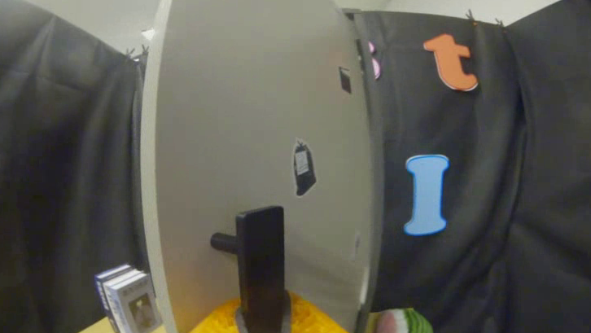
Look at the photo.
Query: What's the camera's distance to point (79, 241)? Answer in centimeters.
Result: 69.3 centimeters
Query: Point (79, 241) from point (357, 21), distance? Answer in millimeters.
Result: 1121 millimeters
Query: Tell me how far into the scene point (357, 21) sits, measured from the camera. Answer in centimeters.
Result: 42.6 centimeters
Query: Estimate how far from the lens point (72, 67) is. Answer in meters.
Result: 0.670 meters
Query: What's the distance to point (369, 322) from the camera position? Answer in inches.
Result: 28.8 inches
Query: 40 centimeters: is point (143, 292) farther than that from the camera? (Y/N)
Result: Y
